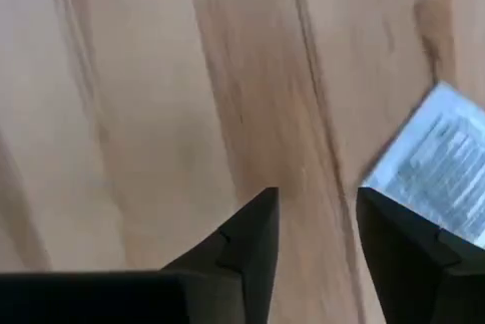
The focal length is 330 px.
Q: how much do i slide the jaws over and up or down so they're lined up on the white antiseptic packet
(in millimeters) Roughly is fine.
A: Right 55 mm and up 2 mm.
Q: Determine the axial distance between the fingertips and the white antiseptic packet. (in millimeters) Roughly is fine.
A: 18 mm.
